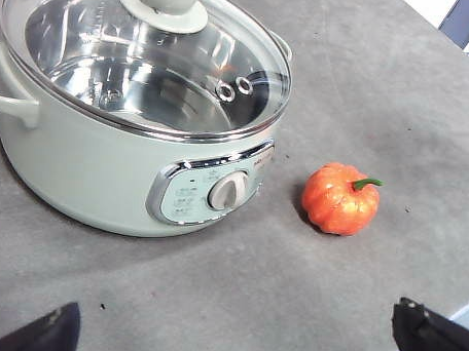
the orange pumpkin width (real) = 3 inches
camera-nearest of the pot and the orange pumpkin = the pot
